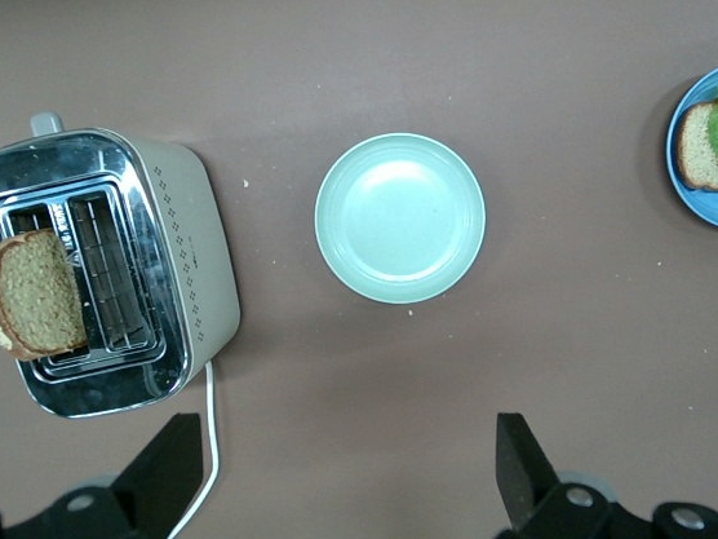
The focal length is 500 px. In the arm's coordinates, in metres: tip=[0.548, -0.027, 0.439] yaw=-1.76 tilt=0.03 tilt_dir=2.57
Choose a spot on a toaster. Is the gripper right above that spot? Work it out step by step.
Toaster: pixel (129, 206)
Where the gripper would land: (379, 242)
Offset right in the picture: about -0.206 m
Offset up in the picture: about 0.059 m
Picture right, in the arm's axes = (cos(yaw), sin(yaw)) = (cos(-1.76), sin(-1.76)) = (-0.188, -0.982)
Picture up, in the arm's axes = (-sin(yaw), cos(yaw)) = (0.982, -0.188)
Move = offset right * picture right + offset up * picture up = -0.206 * (-0.188, -0.982) + 0.059 * (0.982, -0.188) = (0.097, 0.191) m
New position = tip + move = (0.548, -0.027) + (0.097, 0.191) = (0.645, 0.164) m
Length of the move = sqrt(0.097^2 + 0.191^2) = 0.214 m
Lined up (within 0.02 m)? 0.214 >= 0.02, so no
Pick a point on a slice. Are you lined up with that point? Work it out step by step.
Slice: pixel (23, 277)
Where the gripper would land: (379, 242)
Offset right in the picture: about -0.285 m
Offset up in the picture: about 0.004 m
Picture right, in the arm's axes = (cos(yaw), sin(yaw)) = (cos(-1.76), sin(-1.76)) = (-0.188, -0.982)
Picture up, in the arm's axes = (-sin(yaw), cos(yaw)) = (0.982, -0.188)
Move = offset right * picture right + offset up * picture up = -0.285 * (-0.188, -0.982) + 0.004 * (0.982, -0.188) = (0.058, 0.279) m
New position = tip + move = (0.548, -0.027) + (0.058, 0.279) = (0.606, 0.252) m
Length of the move = sqrt(0.058^2 + 0.279^2) = 0.285 m
Lined up (within 0.02 m)? 0.285 >= 0.02, so no
